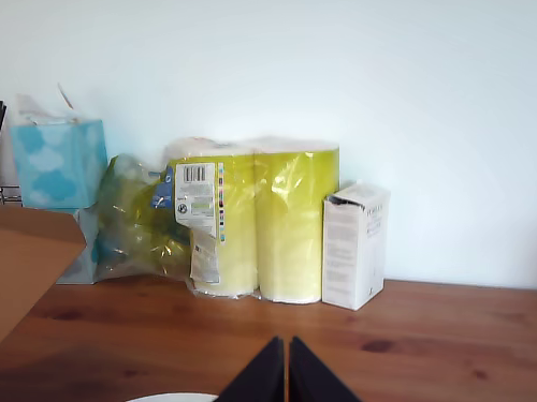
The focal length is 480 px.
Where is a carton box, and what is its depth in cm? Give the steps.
Location: (354, 212)
Opposite edges: (349, 307), (358, 184)
Apparent span = √((358 − 349)² + (307 − 184)²) = 123 px
Real span ≈ 17.1 cm
Depth = focal length × real span ÷ apparent span = 480 × 17.1 ÷ 123 = 66.7 cm
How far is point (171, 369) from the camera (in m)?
0.522
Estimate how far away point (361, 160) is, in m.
0.708
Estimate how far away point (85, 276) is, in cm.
76.0
